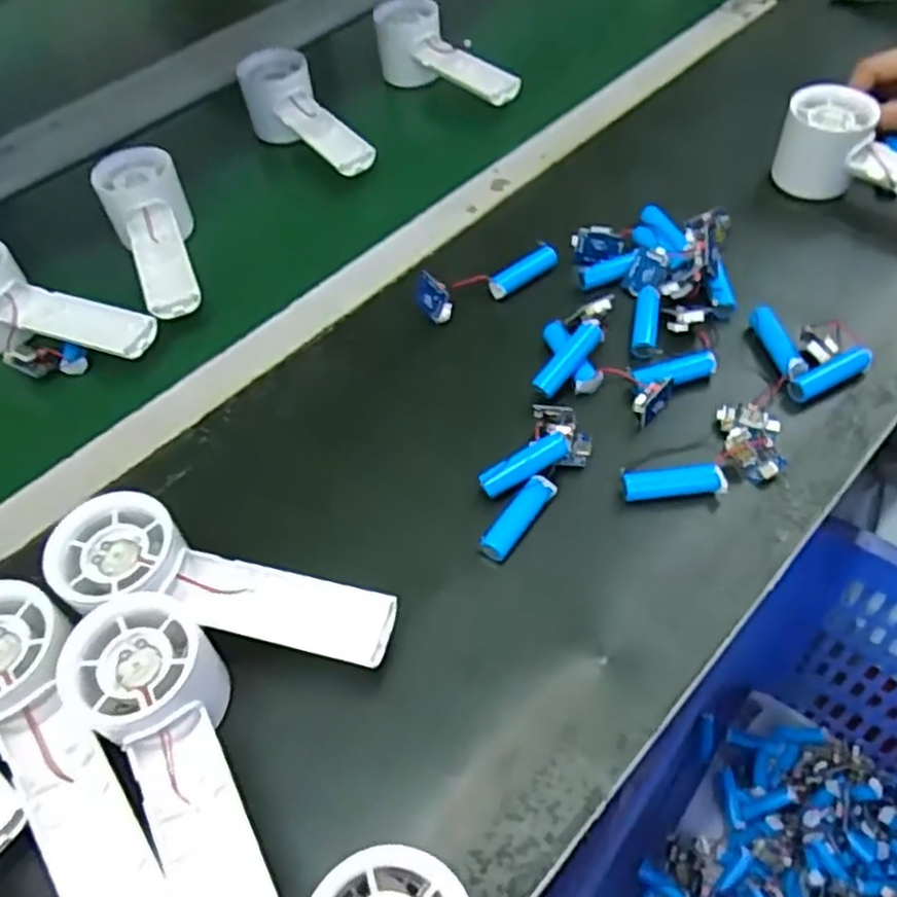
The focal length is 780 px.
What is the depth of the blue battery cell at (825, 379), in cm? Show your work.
Edges: (789, 397), (871, 352)
True span ≈ 5.4 cm
Span in pixels = sqrt((871 - 789)^2 + (397 - 352)^2) = 94 px
Depth = focal length * true span / span in pixels = 780 * 5.4 / 94 = 44.8 cm
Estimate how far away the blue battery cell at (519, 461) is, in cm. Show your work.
Edges: (481, 489), (568, 438)
True span ≈ 5.4 cm
Span in pixels = sqrt((568 - 481)^2 + (489 - 438)^2) = 101 px
Depth = focal length * true span / span in pixels = 780 * 5.4 / 101 = 41.7 cm
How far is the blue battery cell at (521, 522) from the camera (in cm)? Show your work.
Edges: (547, 478), (487, 557)
True span ≈ 5.2 cm
Span in pixels = sqrt((547 - 487)^2 + (557 - 478)^2) = 99 px
Depth = focal length * true span / span in pixels = 780 * 5.2 / 99 = 41.0 cm
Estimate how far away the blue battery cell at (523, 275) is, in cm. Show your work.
Edges: (490, 294), (556, 250)
True span ≈ 5.3 cm
Span in pixels = sqrt((556 - 490)^2 + (294 - 250)^2) = 79 px
Depth = focal length * true span / span in pixels = 780 * 5.3 / 79 = 52.3 cm
